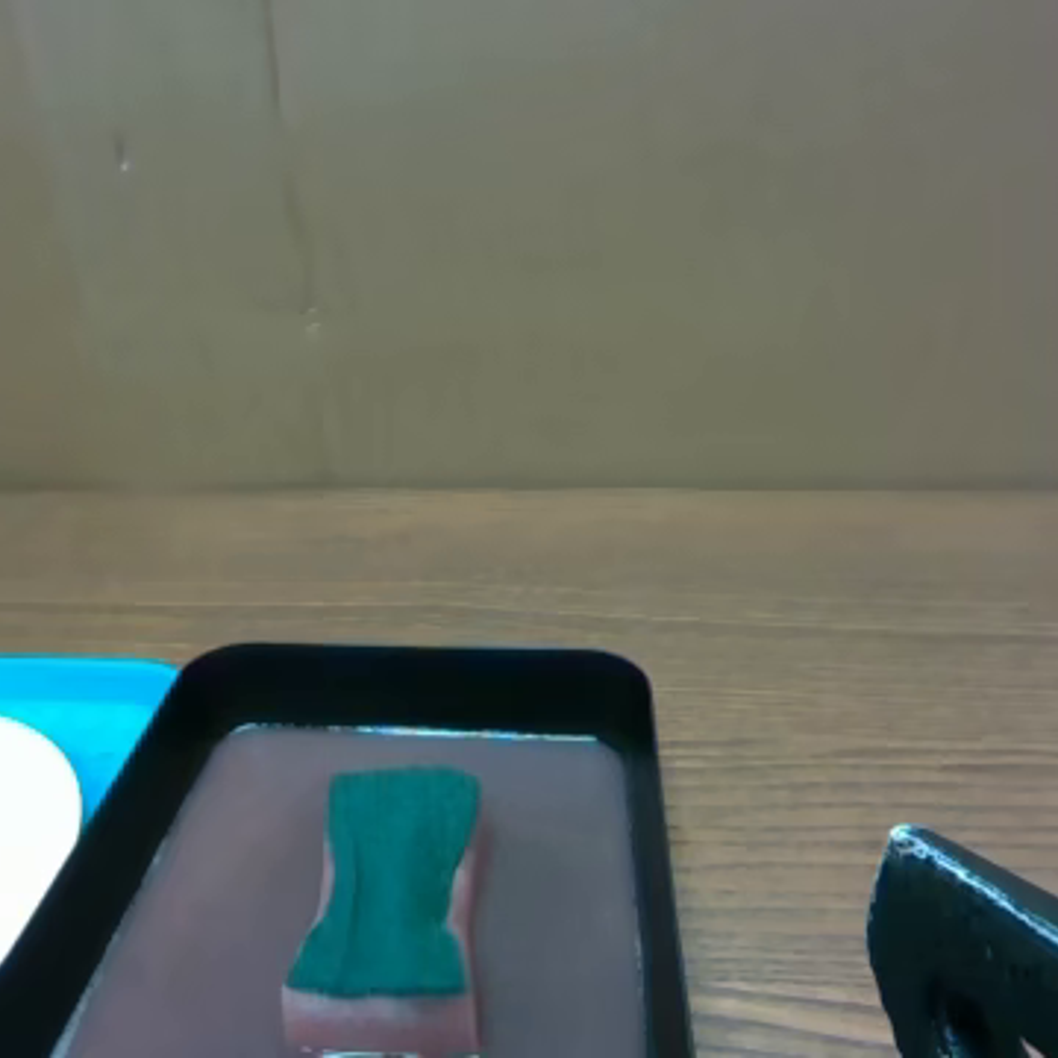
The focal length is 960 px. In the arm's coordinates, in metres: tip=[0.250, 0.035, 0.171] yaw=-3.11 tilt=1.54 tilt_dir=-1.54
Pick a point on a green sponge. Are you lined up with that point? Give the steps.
Green sponge: pixel (380, 950)
Where the gripper would land if lowered straight down: below the picture
Error right in the picture ≈ -0.020 m
Error up in the picture ≈ 0.123 m
Picture right, in the arm's axes = (cos(yaw), sin(yaw)) = (cos(-3.11), sin(-3.11)) = (-1.000, -0.032)
Picture up, in the arm's axes = (-sin(yaw), cos(yaw)) = (0.032, -1.000)
Move = error right × picture right + error up × picture up = -0.020 × (-1.000, -0.032) + 0.123 × (0.032, -1.000) = (0.024, -0.122) m
New position = tip + move = (0.250, 0.035) + (0.024, -0.122) = (0.274, -0.087) m
Length of the move = √(0.024² + (-0.122)²) = 0.124 m
Lined up (within 0.02 m)? 0.124 ≥ 0.02, so no
